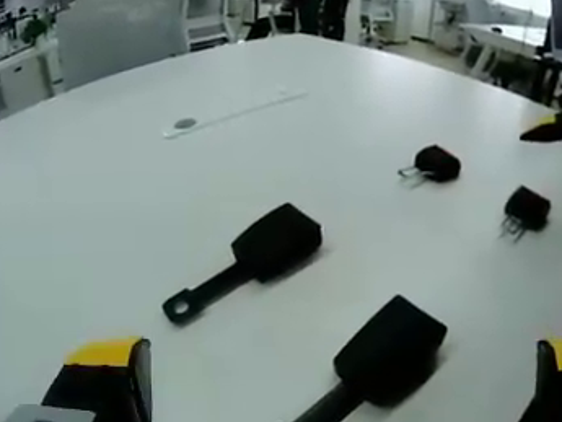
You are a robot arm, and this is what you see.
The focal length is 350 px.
farther from camera (point (136, 140) vs point (452, 391)):
Point (136, 140).
nearer the camera, point (287, 96) or point (59, 253):
Point (59, 253).
point (409, 140) vs point (250, 373) farther:
Point (409, 140).
measured depth of point (486, 312):
244 millimetres.
